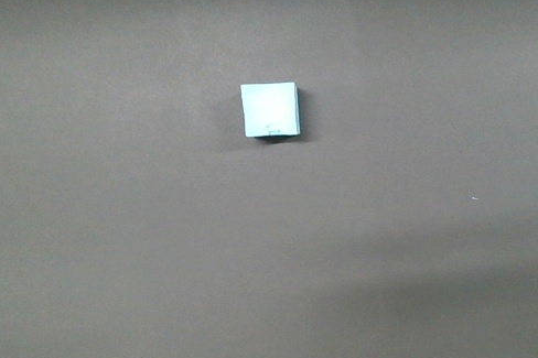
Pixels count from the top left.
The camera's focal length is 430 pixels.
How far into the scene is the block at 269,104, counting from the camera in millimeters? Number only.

486

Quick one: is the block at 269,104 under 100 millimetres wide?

Yep

